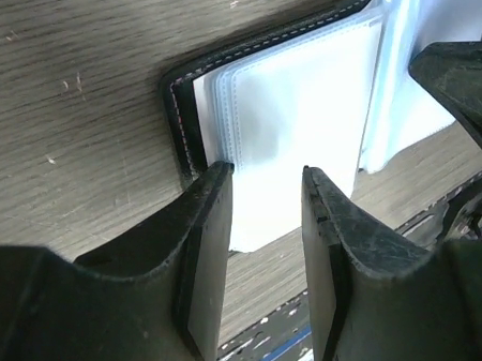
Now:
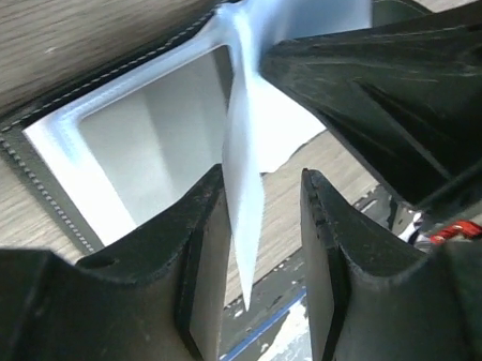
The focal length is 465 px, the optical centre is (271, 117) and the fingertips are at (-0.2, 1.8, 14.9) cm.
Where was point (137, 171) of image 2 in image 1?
[269, 148]
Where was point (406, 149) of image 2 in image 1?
out of view
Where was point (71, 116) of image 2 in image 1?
[237, 75]
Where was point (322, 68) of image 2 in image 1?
out of view
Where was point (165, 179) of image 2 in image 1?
[285, 161]
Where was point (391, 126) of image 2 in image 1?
out of view
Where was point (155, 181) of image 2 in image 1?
[280, 159]
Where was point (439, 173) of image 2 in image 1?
out of view
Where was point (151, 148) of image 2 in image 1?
[289, 123]
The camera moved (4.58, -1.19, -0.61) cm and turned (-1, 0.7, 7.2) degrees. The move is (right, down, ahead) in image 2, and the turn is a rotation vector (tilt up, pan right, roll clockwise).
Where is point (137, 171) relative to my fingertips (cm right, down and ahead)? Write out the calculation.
Match in image 1: (269, 148)
Lens distortion: small
With the camera's turn undone = (269, 148) rotated by (1, -0.7, -7.2) degrees = (267, 140)
Parallax in x = 267 - 137 = 130 px
Pixels from centre = 267 - 271 = -4 px
Depth = (focal length * move right - pixels from centre * move ahead) / parallax = (465 * 4.58 - (-4) * (-0.61)) / 130 = (2129.7 - 2.44) / 130 = 2127.26 / 130 = 16.4 cm
Right of the camera = (x - centre x) * depth / focal length = (137 - 271) * 16.4 / 465 = -4.7 cm
Down from the camera = (y - centre y) * depth / focal length = (171 - 117) * 16.4 / 465 = 1.9 cm
From the fingertips = (right, down, depth) - fingertips = (-4.7, 1.9, 16.4) - (-0.2, 1.8, 14.9) = (-4.5, 0.1, 1.5) cm
Between the fingers? maybe
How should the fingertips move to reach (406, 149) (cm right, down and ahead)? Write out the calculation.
Match in image 1: out of view, so can't triangulate
Depth by eye ~ 16.8 cm
Right of the camera = (x - centre x) * depth / focal length = (406 - 271) * 16.8 / 465 = 4.9 cm
Down from the camera = (y - centre y) * depth / focal length = (149 - 117) * 16.8 / 465 = 1.2 cm
From the fingertips = (right, down, depth) - fingertips = (4.9, 1.2, 16.8) - (-0.2, 1.8, 14.9) = (5.1, -0.6, 1.9) cm
Between the fingers? no
